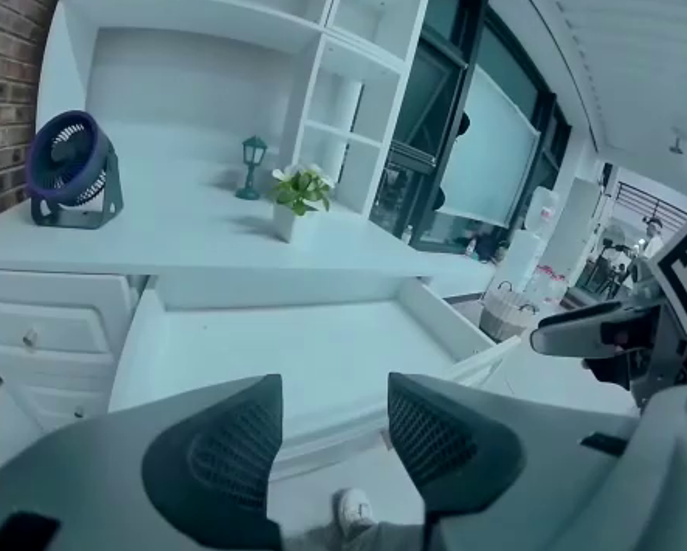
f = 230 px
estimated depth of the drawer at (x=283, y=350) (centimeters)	38
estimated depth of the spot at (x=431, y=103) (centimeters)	138
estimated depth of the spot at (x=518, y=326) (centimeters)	142
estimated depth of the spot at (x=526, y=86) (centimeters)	172
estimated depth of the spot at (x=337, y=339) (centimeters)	44
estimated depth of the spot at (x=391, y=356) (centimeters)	43
